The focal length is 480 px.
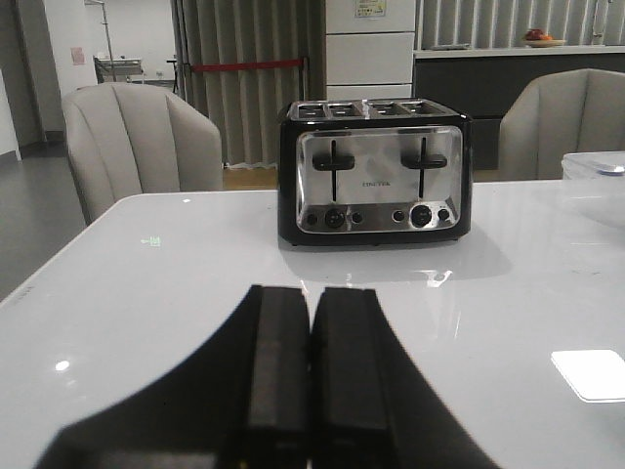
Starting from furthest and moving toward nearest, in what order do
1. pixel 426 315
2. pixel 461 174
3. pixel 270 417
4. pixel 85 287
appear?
pixel 461 174, pixel 85 287, pixel 426 315, pixel 270 417

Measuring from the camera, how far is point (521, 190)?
2.910 ft

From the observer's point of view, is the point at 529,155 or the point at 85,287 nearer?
the point at 85,287

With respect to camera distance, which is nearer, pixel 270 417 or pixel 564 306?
pixel 270 417

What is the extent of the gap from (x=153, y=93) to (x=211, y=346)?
1.657 meters

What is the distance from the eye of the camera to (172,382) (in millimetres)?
76

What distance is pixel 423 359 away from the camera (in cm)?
42.0

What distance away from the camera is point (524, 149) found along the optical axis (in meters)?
1.653

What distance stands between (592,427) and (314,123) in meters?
0.423

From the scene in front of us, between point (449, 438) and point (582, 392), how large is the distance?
377 mm

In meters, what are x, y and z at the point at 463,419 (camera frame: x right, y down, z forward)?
(0.110, 0.151, 0.352)

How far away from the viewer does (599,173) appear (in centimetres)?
71.2

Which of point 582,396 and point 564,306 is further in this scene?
point 564,306

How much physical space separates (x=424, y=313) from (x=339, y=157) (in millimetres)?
226

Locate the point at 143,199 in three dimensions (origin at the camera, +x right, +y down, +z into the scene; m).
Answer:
(-0.319, -0.024, 0.900)

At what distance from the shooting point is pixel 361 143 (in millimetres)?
610

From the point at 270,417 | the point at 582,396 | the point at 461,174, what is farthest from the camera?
the point at 461,174

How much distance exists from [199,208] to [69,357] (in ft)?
1.393

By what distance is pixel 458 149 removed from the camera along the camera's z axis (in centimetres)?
61.0

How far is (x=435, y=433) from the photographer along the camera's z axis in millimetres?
70

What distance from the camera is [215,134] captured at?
65.40 inches

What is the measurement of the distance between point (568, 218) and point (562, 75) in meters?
1.121

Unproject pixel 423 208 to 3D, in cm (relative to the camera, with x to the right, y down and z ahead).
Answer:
(14.5, -0.5, 63.3)
